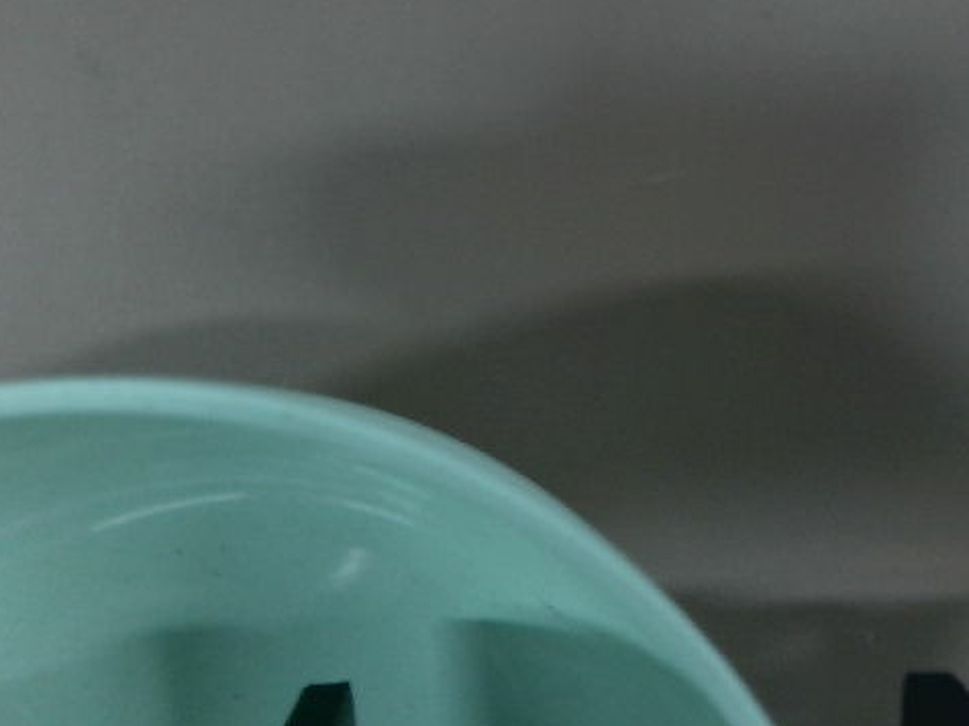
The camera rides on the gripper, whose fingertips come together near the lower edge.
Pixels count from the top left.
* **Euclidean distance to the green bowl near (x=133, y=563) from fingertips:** 0.084 metres
